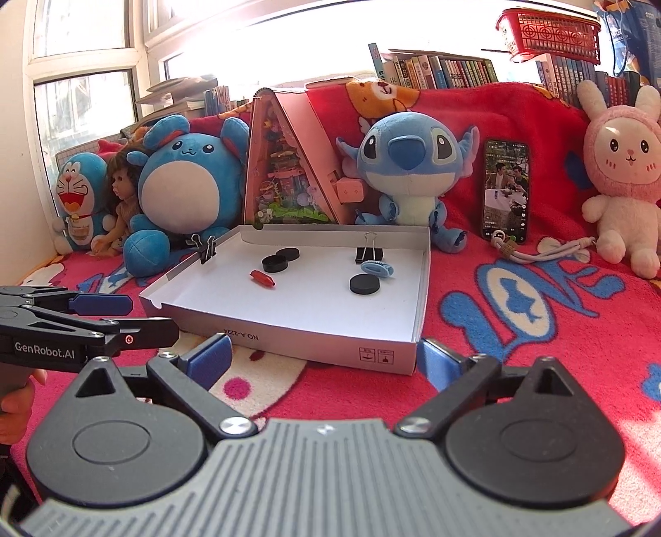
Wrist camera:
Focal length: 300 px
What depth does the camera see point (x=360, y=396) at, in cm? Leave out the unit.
21.4
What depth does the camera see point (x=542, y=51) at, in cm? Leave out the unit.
34.2
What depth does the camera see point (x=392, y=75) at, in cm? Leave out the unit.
47.9
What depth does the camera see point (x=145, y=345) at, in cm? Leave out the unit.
16.4
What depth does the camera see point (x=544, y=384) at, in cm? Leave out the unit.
6.8
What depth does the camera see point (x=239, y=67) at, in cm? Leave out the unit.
71.3
